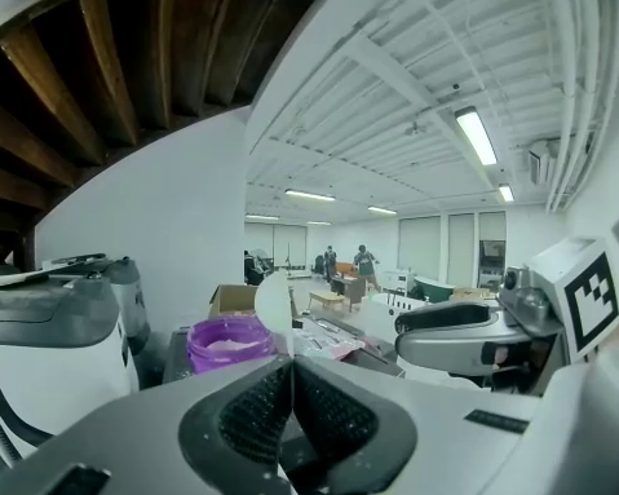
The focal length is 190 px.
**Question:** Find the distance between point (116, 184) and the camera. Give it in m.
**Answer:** 1.03 m

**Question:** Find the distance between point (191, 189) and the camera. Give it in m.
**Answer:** 1.39 m

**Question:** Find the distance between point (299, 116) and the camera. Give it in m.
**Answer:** 1.97 m

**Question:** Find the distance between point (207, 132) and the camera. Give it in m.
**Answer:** 1.42 m

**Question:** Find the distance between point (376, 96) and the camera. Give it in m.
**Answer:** 1.59 m

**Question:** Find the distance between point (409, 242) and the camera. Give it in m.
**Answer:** 5.63 m

